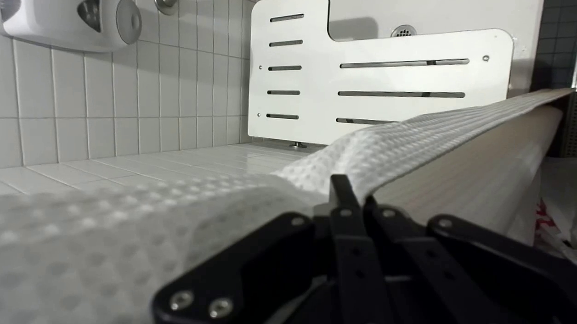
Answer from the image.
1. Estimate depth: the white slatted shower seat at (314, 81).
The scene depth at the white slatted shower seat at (314, 81) is 120.2 cm.
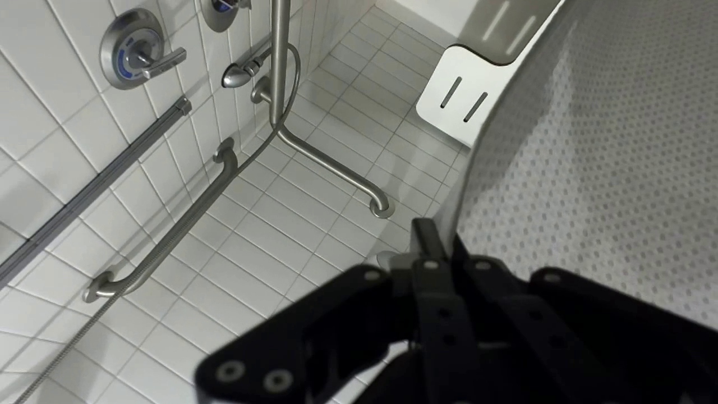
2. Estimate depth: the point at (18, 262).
The scene depth at the point at (18, 262) is 65.2 cm.
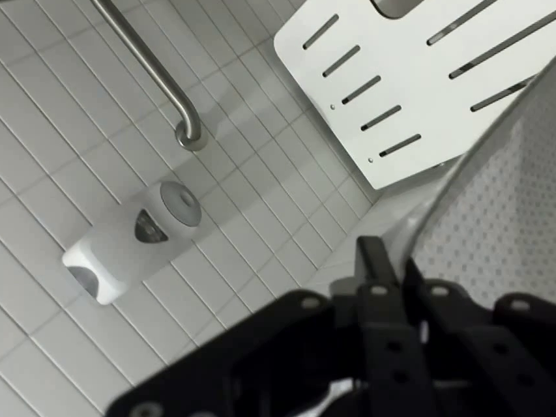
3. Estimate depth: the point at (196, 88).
The scene depth at the point at (196, 88) is 123.8 cm.
